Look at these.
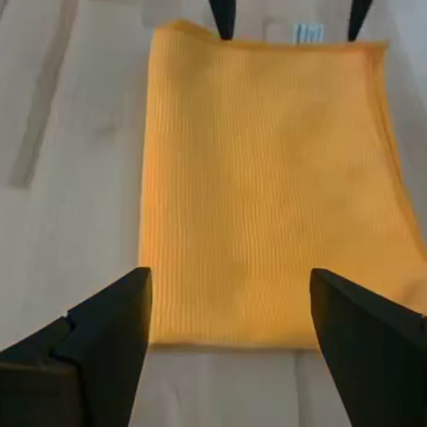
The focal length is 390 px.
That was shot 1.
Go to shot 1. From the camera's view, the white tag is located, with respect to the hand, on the right.
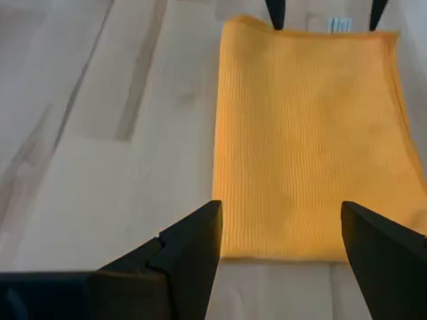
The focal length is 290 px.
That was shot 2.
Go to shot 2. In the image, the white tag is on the right.
